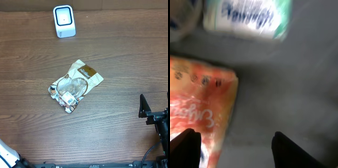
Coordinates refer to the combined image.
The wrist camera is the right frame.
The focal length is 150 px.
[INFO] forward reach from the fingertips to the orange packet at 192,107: 2.2 cm
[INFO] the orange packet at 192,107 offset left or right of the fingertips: 3.0 cm left
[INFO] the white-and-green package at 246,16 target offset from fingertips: 0.8 cm right, 6.9 cm up, 3.1 cm forward
